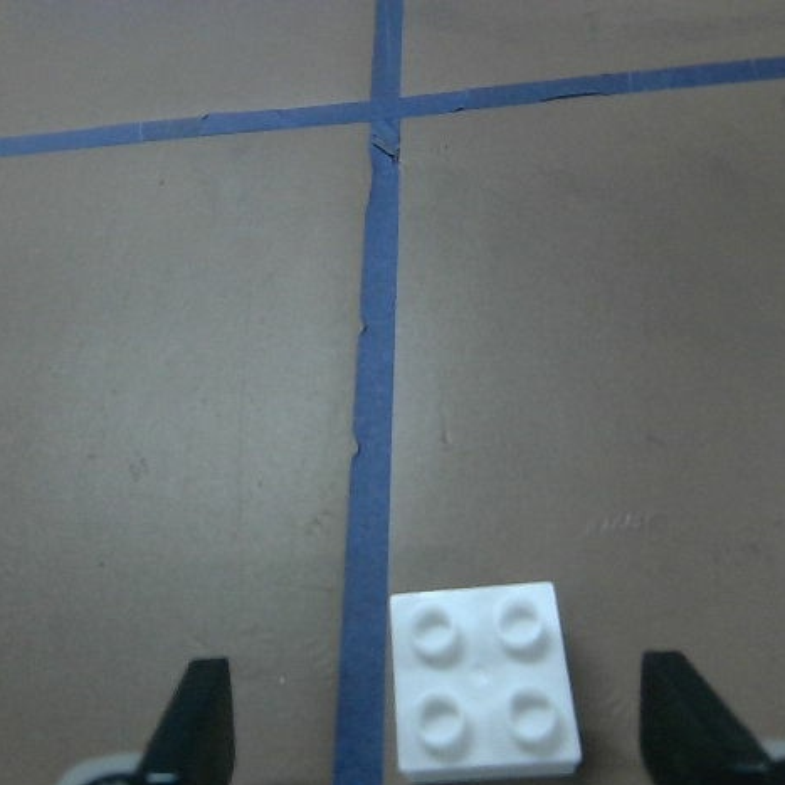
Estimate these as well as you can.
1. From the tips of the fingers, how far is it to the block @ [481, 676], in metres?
0.020
